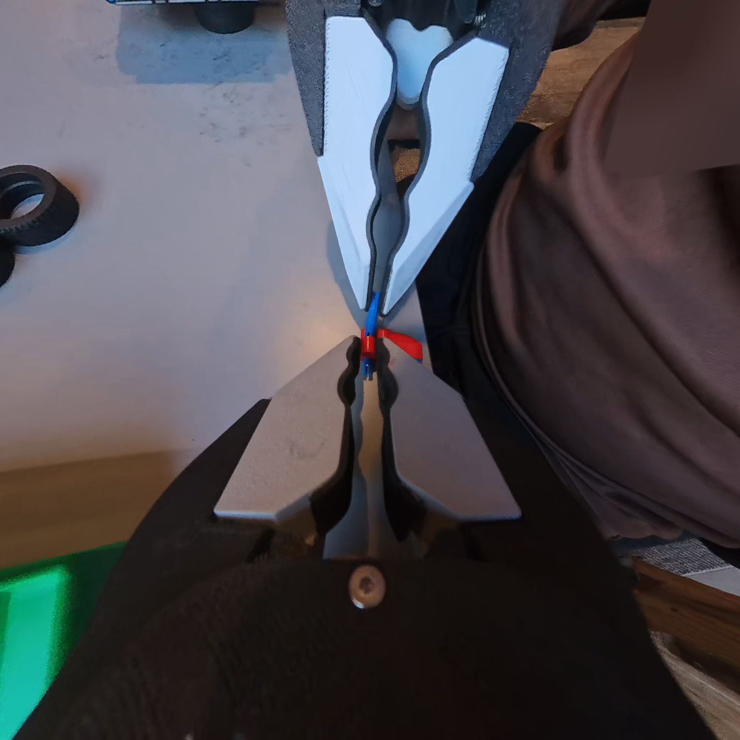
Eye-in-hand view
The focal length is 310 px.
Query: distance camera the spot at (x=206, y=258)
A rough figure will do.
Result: Its depth is about 0.17 m.
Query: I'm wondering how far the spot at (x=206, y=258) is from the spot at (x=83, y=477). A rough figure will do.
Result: Close to 0.12 m.
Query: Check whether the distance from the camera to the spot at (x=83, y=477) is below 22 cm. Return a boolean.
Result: true
